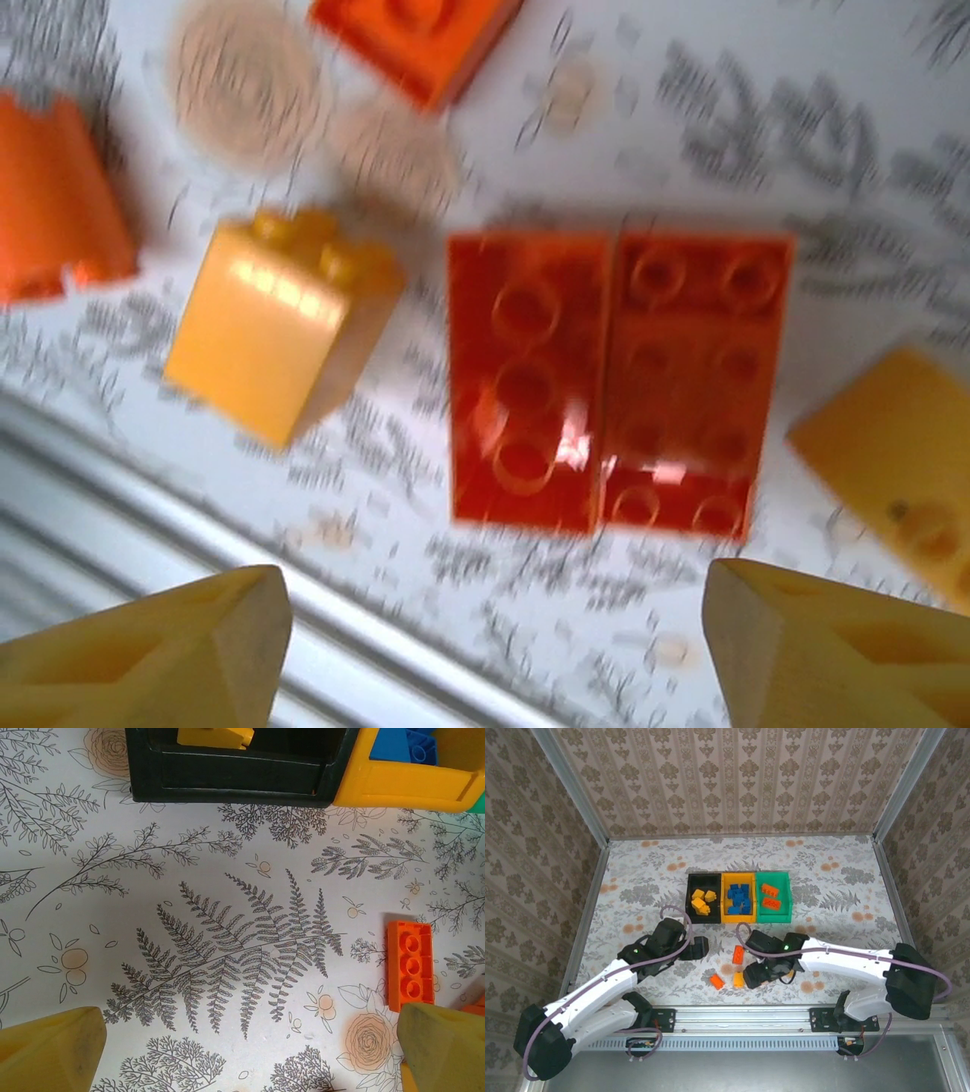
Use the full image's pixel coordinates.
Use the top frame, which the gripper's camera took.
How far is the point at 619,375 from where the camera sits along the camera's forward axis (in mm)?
117

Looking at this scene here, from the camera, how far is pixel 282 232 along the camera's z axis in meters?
0.117

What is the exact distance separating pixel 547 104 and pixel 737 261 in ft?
0.172

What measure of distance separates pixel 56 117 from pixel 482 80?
0.098 m

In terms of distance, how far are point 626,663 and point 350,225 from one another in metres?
0.135

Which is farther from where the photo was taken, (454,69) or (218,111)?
(218,111)

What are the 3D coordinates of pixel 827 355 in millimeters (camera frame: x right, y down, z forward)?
(73, -2, 127)

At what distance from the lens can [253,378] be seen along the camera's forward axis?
12.4cm

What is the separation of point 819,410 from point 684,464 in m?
0.037

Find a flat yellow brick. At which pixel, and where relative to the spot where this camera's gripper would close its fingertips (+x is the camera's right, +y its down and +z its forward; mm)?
[894, 455], offset (80, -17, 23)

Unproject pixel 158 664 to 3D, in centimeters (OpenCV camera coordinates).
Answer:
(-3.5, 3.2, 6.2)

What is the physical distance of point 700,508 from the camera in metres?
0.120

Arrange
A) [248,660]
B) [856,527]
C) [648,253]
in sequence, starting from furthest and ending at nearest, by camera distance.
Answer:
1. [856,527]
2. [648,253]
3. [248,660]

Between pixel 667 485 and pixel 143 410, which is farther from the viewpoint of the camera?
pixel 143 410

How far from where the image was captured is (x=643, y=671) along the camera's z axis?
0.159 m

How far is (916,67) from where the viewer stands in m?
0.110

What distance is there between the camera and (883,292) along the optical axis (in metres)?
0.122

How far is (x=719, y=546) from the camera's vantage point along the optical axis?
14.5 centimetres
